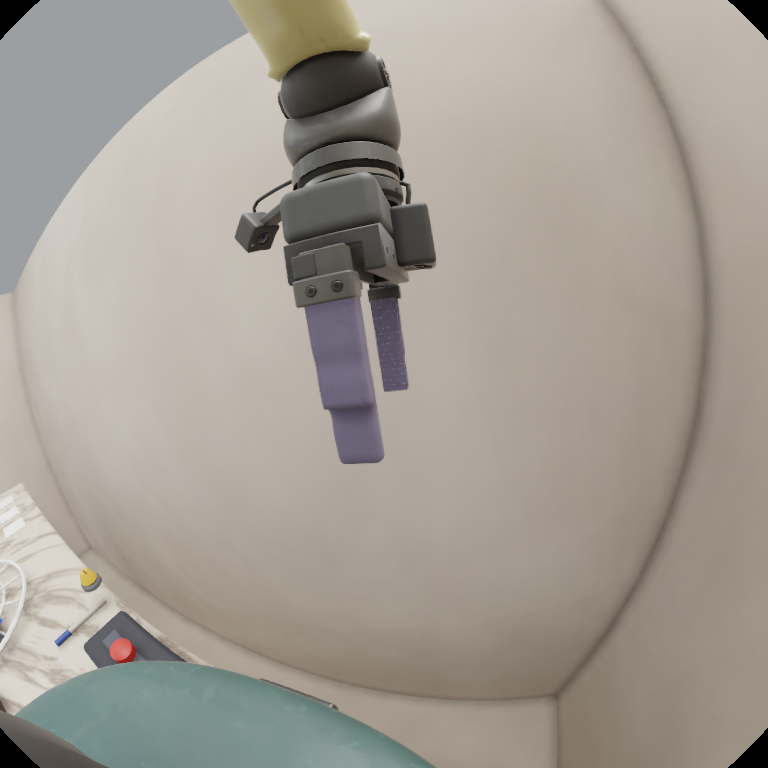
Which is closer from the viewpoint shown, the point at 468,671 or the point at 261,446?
the point at 261,446

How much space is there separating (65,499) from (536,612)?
241.0 centimetres

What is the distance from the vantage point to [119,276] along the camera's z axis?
452 mm

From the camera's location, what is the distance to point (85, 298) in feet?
1.68

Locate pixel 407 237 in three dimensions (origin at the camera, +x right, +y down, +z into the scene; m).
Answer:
(0.013, -0.079, 0.155)

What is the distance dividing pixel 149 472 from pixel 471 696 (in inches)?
43.59

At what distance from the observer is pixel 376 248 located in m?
0.12

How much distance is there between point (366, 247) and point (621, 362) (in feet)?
1.08

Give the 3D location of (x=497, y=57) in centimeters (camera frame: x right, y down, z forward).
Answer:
(14.2, -40.8, 21.3)

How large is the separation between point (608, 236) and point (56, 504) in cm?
257.3

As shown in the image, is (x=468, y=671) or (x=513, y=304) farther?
(x=468, y=671)

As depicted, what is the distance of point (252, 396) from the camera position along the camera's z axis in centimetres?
42.6

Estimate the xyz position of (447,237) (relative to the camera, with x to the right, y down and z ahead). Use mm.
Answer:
(68, -158, 305)

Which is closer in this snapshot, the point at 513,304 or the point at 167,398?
the point at 513,304

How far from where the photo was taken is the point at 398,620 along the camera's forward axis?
1.632ft

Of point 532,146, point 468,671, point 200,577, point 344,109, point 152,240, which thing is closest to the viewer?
point 344,109

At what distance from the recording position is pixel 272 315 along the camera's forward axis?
15.05 inches

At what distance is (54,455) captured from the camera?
95.3 centimetres

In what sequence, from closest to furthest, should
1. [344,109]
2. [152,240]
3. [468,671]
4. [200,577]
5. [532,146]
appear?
[344,109], [532,146], [152,240], [468,671], [200,577]

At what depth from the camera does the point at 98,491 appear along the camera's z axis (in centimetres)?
78.2

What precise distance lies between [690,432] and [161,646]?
2.402 ft

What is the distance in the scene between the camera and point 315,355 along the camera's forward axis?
0.409 feet

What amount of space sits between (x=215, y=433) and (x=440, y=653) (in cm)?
67.2
